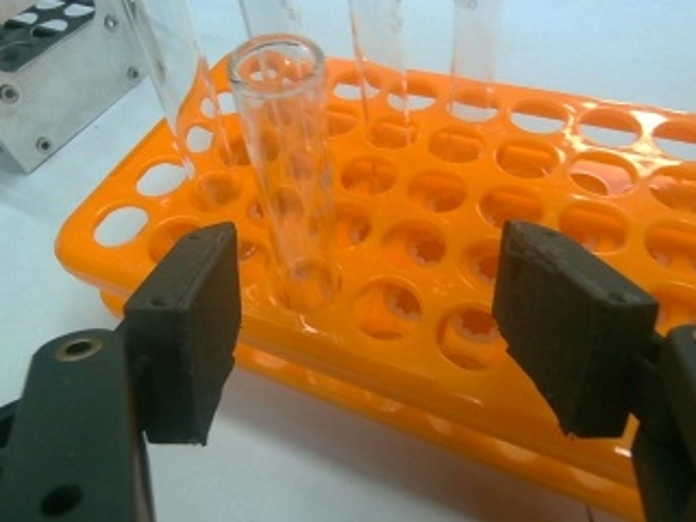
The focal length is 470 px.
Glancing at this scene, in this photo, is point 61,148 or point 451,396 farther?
point 61,148

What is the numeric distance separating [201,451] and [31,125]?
0.19m

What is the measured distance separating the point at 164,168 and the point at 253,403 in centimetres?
8.9

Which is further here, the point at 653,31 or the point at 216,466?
the point at 653,31

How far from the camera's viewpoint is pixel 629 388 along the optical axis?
0.07 meters

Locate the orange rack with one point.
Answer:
[547, 218]

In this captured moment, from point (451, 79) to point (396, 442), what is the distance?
125 mm

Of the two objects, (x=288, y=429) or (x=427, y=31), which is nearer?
(x=288, y=429)

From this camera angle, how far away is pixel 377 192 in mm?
154

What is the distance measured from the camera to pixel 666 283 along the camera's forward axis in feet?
0.40

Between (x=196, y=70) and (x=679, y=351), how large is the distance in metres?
0.13

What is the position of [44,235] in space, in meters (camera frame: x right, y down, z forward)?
(-0.141, -0.012, 0.214)

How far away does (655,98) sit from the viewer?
0.24m

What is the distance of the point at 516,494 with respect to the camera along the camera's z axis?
5.47 inches

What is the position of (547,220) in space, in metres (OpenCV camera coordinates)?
(0.056, -0.011, 0.136)

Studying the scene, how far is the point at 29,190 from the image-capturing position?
0.23m

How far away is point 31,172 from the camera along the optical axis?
0.792ft

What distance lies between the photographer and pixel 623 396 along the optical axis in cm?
7.5
